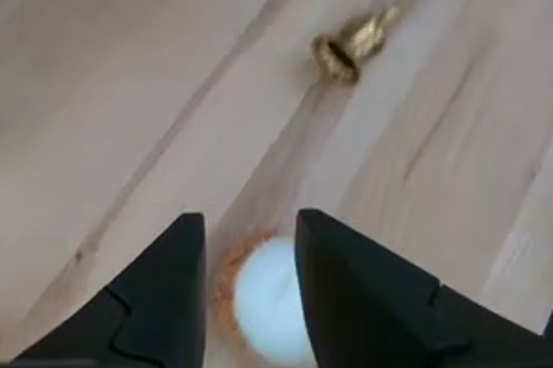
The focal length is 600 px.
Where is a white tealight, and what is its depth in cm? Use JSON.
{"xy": [269, 306], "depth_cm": 25.7}
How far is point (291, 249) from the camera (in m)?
0.26
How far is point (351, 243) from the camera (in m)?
0.09
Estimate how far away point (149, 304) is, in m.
0.07
